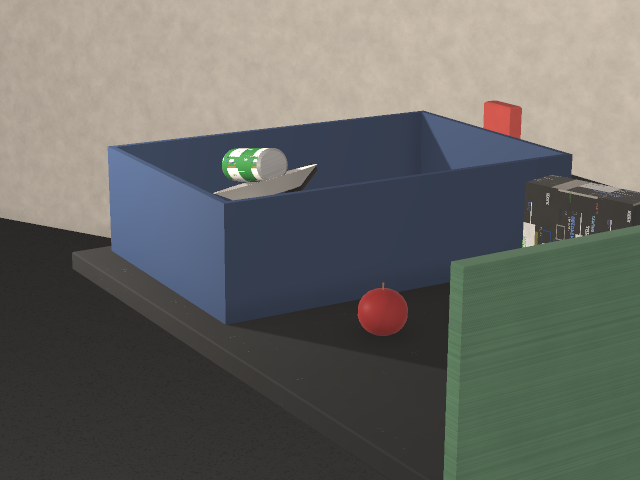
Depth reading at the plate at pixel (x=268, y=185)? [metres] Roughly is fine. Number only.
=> 2.0
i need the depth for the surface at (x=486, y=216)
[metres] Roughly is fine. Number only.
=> 2.1
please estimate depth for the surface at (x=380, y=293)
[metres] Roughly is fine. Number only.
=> 1.8
